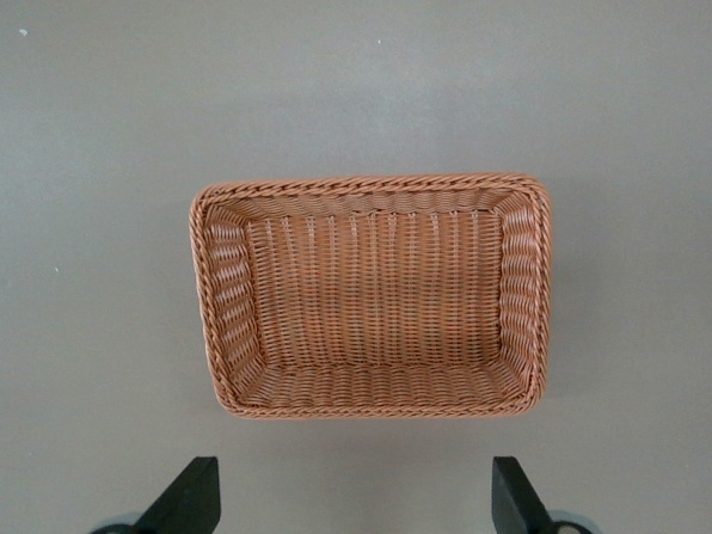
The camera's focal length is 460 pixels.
Estimate depth: the brown basket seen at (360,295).
A. 0.37 metres B. 0.51 metres
-> B.
In the picture from the camera on the wrist, what's the up/down difference between the brown basket and the gripper's direction line?
A. down by 0.03 metres B. up by 0.03 metres
-> B.
